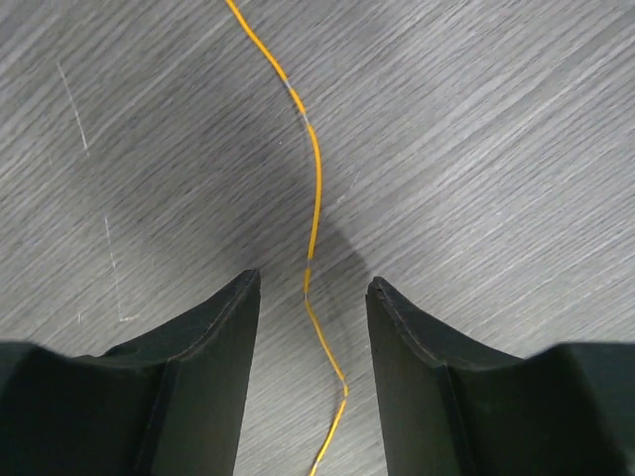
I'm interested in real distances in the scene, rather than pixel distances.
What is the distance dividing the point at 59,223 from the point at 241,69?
89mm

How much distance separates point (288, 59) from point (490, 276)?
11.8 centimetres

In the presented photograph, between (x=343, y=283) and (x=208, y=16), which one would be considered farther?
(x=343, y=283)

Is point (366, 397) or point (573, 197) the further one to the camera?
point (366, 397)

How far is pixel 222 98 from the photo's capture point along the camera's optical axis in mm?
135

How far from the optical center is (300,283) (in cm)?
15.9

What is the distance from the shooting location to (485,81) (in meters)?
0.139

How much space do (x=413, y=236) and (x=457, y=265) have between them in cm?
2.4

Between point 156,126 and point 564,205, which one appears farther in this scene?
point 564,205

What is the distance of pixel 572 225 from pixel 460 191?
0.171ft

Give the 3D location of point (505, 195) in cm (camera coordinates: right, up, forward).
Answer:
(7.4, 1.7, 15.4)

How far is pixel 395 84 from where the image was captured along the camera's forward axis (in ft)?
0.450

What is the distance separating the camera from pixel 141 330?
6.35 inches

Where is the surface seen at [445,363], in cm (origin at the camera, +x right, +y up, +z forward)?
(2.2, -2.2, 6.7)

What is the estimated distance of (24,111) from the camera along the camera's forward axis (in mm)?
132

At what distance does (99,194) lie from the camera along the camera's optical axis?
142 millimetres

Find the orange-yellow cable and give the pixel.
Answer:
(317, 187)

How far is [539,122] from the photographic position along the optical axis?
0.476ft
